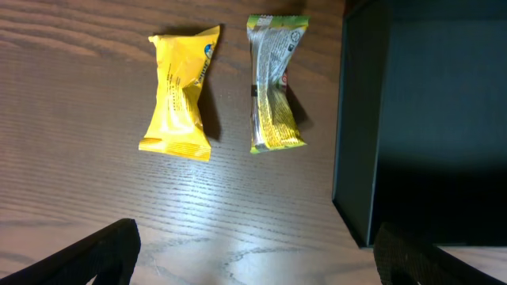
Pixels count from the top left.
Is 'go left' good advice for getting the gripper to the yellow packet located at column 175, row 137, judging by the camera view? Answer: Yes
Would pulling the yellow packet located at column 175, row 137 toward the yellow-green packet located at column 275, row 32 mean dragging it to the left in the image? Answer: No
